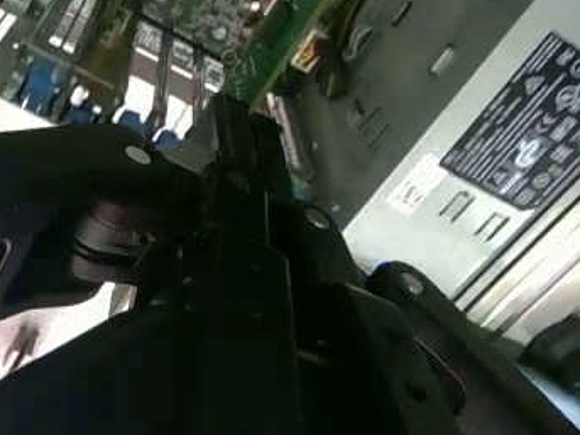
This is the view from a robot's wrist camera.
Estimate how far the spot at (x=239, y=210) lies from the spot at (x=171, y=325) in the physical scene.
approx. 33 mm

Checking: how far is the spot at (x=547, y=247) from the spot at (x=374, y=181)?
approx. 287 mm

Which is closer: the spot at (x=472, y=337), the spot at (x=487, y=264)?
the spot at (x=472, y=337)

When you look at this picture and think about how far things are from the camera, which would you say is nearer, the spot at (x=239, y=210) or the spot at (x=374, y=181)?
the spot at (x=239, y=210)

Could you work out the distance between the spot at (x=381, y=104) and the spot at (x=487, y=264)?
approx. 84 mm

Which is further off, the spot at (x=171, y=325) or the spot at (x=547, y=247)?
the spot at (x=547, y=247)

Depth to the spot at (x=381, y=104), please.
approx. 310 mm

